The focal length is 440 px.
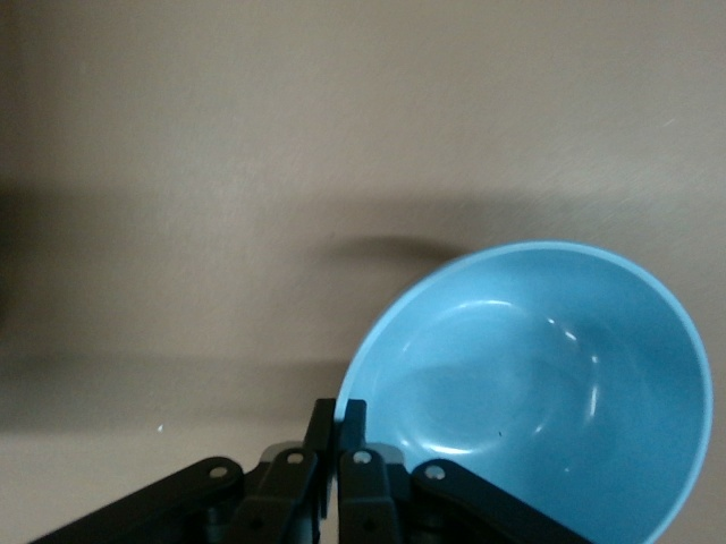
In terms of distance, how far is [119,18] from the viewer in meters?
0.182

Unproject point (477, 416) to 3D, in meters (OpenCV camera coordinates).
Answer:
(0.049, 0.063, 0.196)

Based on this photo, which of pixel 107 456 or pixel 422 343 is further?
pixel 107 456

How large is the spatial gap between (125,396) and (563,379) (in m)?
0.200

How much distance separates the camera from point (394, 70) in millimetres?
192

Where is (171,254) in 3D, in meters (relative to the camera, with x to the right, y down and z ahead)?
(-0.088, -0.010, 0.198)

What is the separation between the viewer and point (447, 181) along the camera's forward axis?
200 mm

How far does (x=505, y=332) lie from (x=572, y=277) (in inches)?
1.54

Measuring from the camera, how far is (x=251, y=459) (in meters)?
0.216

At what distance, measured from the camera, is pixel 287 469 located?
0.370 ft

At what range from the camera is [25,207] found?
0.191m

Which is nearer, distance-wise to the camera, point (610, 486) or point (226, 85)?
point (610, 486)

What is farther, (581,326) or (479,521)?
(581,326)

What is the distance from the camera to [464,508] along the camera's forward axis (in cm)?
9.6

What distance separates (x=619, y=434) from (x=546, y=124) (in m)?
0.136

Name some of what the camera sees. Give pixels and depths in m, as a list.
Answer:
- blue bowl (533, 384): 0.192 m

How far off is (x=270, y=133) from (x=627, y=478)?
0.201 m

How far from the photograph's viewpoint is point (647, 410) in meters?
0.166
